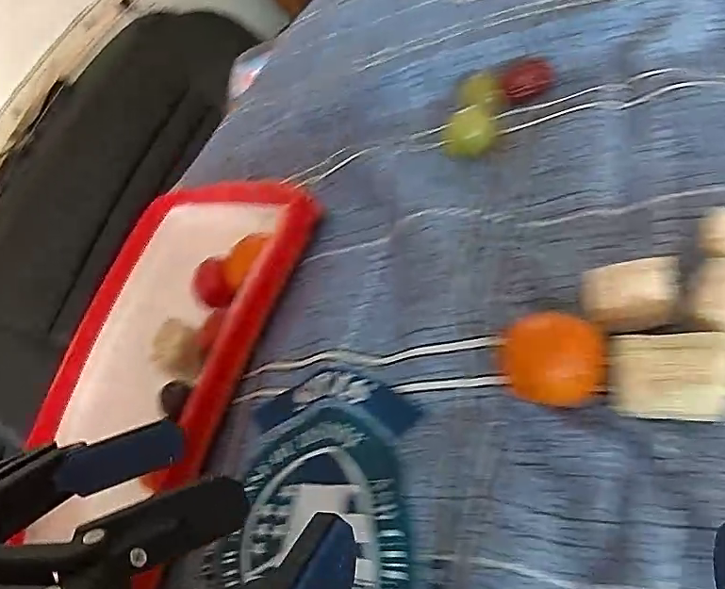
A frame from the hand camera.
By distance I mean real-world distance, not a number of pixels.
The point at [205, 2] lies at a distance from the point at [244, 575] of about 165 centimeters.
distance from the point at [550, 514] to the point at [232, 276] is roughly 22 centimeters
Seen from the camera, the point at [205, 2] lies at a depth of 150 centimeters.
